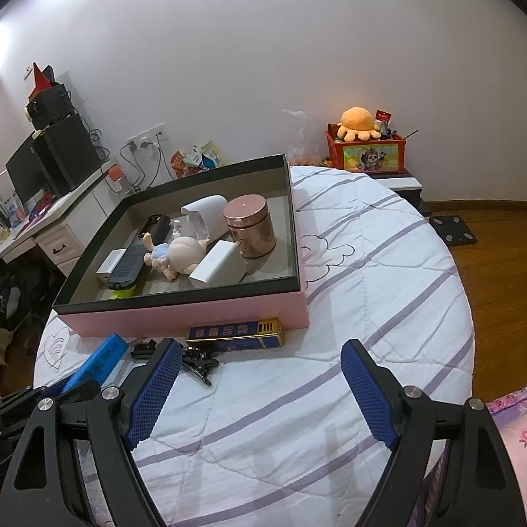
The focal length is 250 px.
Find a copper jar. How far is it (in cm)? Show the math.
Position in the image: (250, 229)
Endpoints: (241, 196), (260, 256)
Apparent span = sqrt((260 - 241)^2 + (256 - 196)^2) = 63 px
True span: about 6.7 cm
Distance from the camera = focal length * true span / apparent span = 250 * 6.7 / 63 = 26.6 cm
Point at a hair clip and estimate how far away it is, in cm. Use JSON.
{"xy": [196, 359], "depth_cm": 19.5}
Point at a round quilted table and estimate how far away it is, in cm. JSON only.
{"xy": [366, 284], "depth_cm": 21.1}
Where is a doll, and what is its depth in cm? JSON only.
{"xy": [179, 253], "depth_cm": 24.9}
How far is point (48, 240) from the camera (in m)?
0.88
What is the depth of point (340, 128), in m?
0.90
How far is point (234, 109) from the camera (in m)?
0.98
